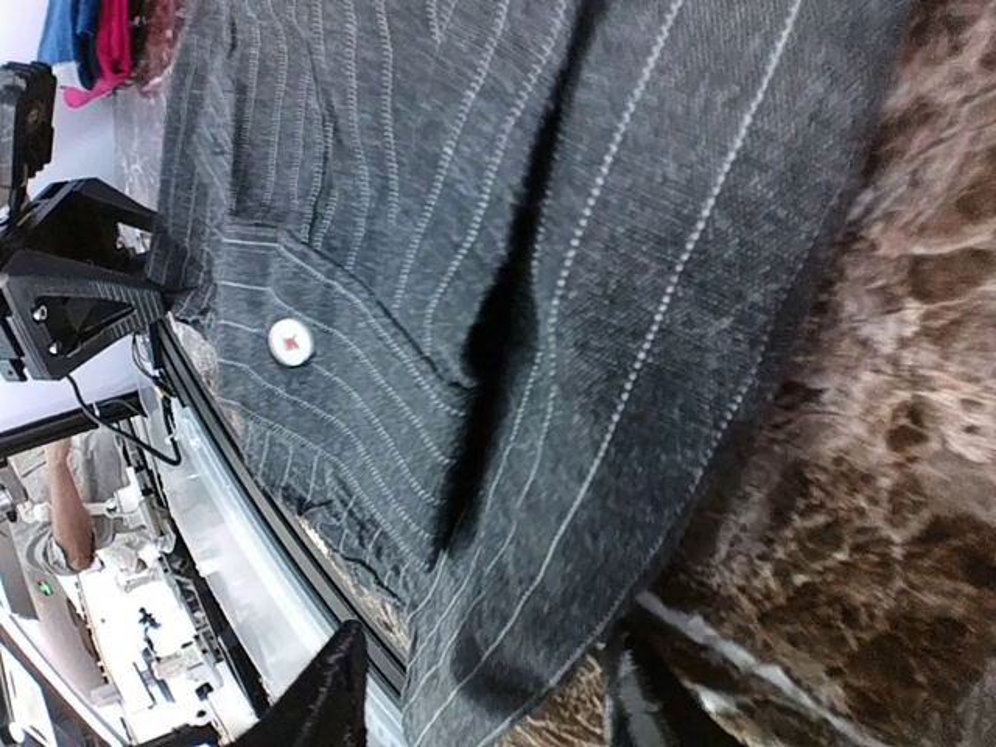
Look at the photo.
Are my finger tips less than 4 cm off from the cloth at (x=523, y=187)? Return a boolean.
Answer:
False
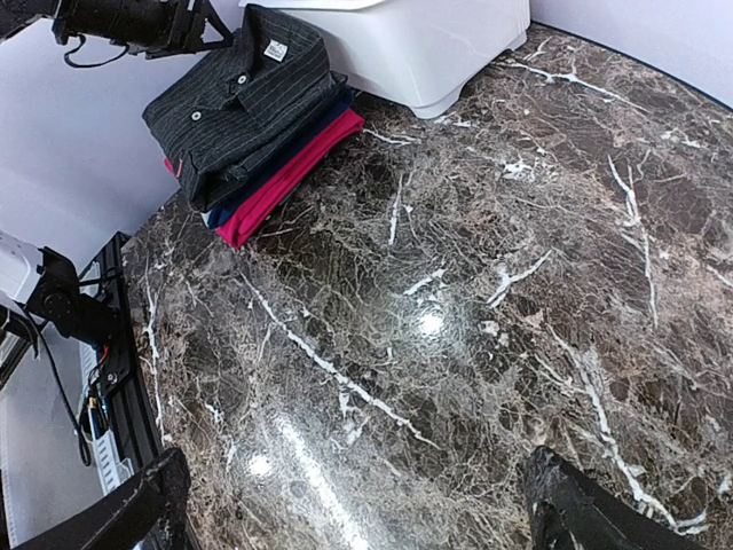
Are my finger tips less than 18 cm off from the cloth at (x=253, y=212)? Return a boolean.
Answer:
False
